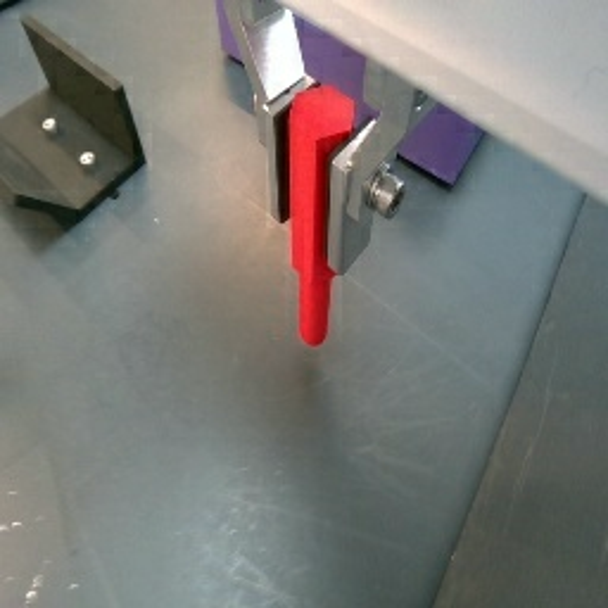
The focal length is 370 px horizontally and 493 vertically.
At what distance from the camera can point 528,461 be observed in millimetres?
163

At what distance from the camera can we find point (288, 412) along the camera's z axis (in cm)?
19.7

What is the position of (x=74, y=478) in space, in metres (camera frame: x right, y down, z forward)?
(-0.110, 0.065, 0.182)

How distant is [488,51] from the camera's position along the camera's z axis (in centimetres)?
6.2

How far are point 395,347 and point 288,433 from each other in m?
0.072

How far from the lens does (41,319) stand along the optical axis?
222 mm

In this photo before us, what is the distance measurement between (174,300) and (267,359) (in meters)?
0.066

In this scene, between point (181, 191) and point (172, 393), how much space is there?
12.0 centimetres

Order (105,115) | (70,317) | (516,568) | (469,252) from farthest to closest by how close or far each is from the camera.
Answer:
(105,115)
(469,252)
(70,317)
(516,568)

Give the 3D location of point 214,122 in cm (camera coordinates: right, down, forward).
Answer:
(-6.8, -11.2, 30.4)

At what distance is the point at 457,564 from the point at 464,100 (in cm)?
14.7

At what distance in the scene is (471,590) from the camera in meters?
0.147

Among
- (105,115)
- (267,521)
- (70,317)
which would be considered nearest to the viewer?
(267,521)

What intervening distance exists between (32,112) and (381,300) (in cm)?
30.1

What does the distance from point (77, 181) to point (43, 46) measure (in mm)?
88

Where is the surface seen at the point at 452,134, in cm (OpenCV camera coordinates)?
(10.2, -8.4, 24.3)

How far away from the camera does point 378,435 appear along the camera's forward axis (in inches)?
7.53

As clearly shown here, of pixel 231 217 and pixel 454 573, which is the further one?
pixel 231 217

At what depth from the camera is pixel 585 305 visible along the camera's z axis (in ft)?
0.645

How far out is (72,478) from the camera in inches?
7.17

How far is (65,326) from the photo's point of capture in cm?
22.0

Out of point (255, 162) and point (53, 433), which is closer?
point (53, 433)

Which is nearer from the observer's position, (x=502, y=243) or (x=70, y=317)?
(x=70, y=317)
